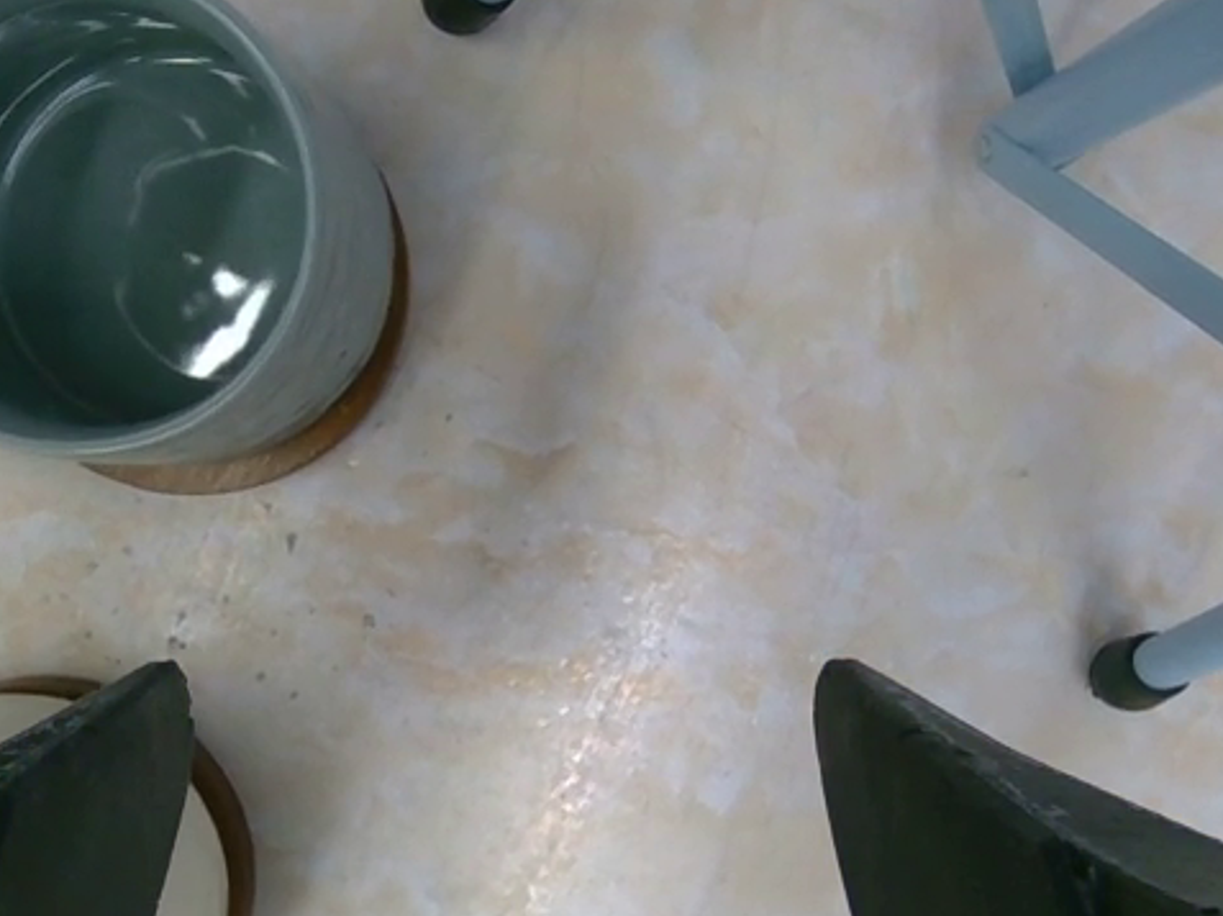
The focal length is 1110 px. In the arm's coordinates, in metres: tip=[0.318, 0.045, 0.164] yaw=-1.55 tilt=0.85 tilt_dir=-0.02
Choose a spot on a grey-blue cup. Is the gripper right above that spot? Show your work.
Grey-blue cup: pixel (103, 237)
Spot straight below the gripper: (483, 599)
Error right in the image ≈ -0.095 m
Error up in the image ≈ 0.091 m
Image right, in the arm's axes = (cos(yaw), sin(yaw)) = (cos(-1.55), sin(-1.55)) = (0.021, -1.000)
Image up, in the arm's axes = (-sin(yaw), cos(yaw)) = (1.000, 0.021)
Move = error right * image right + error up * image up = -0.095 * (0.021, -1.000) + 0.091 * (1.000, 0.021) = (0.089, 0.097) m
Goal = tip + move = (0.318, 0.045) + (0.089, 0.097) = (0.407, 0.142) m
Distance to move = sqrt(0.089^2 + 0.097^2) = 0.132 m
Lined up (within 0.02 m)? 0.132 >= 0.02, so no
